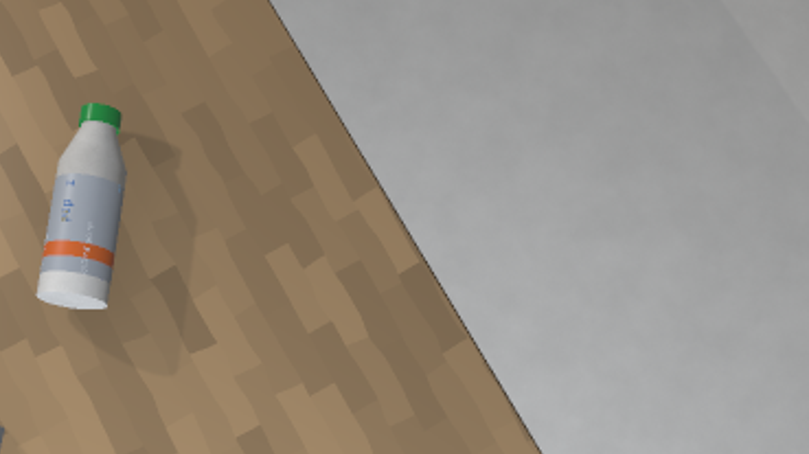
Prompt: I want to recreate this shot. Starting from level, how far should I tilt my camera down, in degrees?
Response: 71

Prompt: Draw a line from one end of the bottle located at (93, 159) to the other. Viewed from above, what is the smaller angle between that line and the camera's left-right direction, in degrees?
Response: 86

